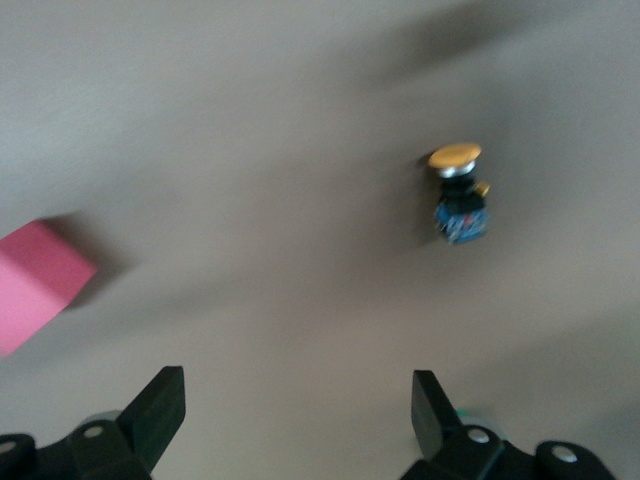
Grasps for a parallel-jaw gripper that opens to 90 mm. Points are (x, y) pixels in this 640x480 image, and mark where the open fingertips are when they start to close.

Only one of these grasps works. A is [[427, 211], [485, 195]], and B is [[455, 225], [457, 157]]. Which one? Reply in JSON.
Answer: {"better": "A", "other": "too_narrow"}

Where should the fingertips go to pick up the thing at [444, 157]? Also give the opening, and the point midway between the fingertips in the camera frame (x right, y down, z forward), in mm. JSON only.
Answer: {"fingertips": [[423, 202], [488, 182]], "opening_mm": 62, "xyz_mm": [118, -46, 341]}

